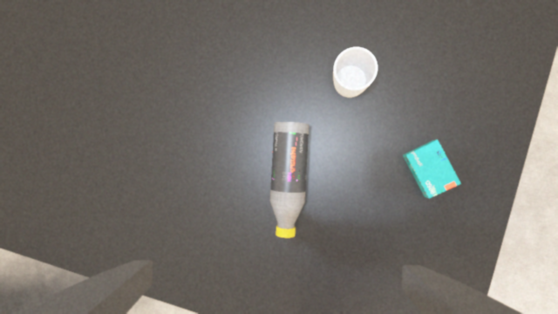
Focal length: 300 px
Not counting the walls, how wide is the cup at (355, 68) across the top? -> 5.4 cm
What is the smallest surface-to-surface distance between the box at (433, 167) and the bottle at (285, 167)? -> 15.0 cm
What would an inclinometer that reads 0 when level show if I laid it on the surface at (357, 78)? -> 0 deg
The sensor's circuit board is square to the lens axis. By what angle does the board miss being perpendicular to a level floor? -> 82 deg
